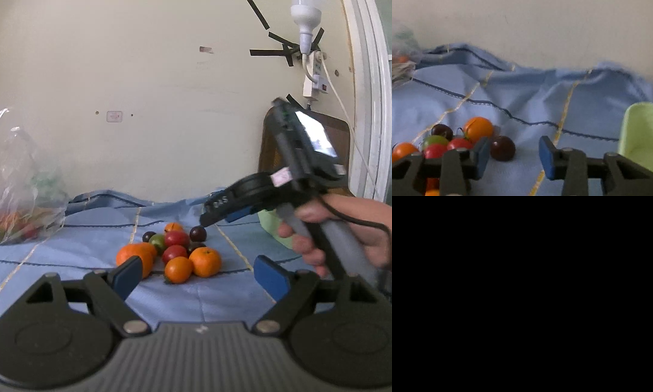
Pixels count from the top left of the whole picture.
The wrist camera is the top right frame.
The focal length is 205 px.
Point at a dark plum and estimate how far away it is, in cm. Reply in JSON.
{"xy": [503, 148], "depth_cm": 19.4}
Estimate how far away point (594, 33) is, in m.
0.28
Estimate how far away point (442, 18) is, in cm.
36.5
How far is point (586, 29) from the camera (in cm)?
28.5
